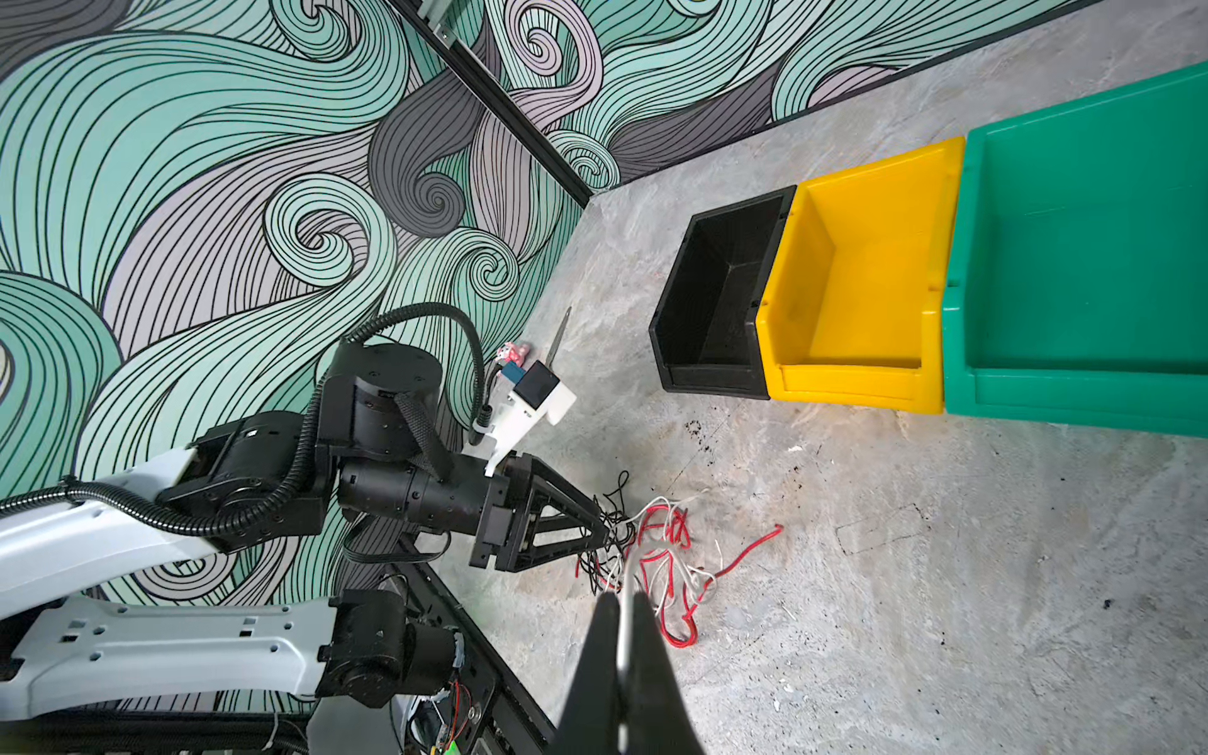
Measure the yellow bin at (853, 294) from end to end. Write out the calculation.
Physical span ~ 18.2 cm
Edges: (846, 403), (865, 165)
Span in pixels = sqrt((865 - 846)**2 + (403 - 165)**2) = 239 px
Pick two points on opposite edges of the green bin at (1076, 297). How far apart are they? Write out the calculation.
Physical span ~ 18.3 cm
Edges: (1075, 101), (1075, 423)
Span in pixels = 423 - 101 = 322 px
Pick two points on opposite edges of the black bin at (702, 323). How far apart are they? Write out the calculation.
Physical span ~ 18.3 cm
Edges: (704, 393), (729, 205)
Span in pixels = sqrt((729 - 704)**2 + (393 - 205)**2) = 190 px
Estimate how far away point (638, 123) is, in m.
0.74
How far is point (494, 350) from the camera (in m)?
0.85
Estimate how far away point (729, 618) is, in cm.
32.8
